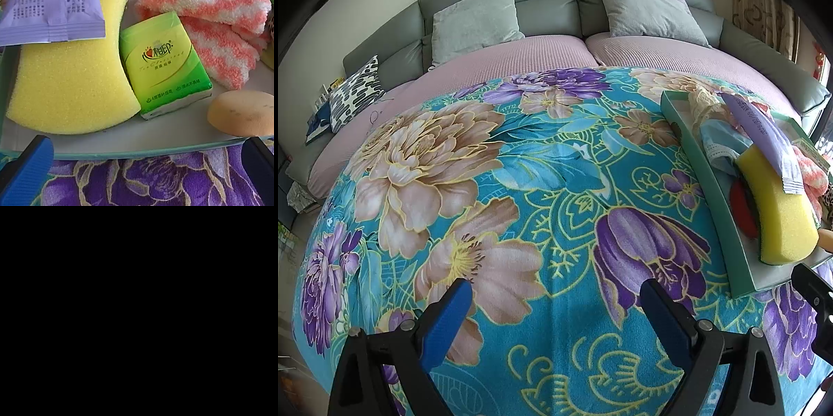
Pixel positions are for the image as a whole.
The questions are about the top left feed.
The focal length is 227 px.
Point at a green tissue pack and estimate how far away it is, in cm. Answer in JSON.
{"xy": [164, 65], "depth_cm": 14.0}
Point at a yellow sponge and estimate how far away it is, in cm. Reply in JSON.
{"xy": [68, 82], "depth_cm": 11.6}
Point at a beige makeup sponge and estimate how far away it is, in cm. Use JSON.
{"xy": [248, 113], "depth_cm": 11.0}
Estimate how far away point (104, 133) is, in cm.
14.6
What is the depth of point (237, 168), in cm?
13.1
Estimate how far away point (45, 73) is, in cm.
11.7
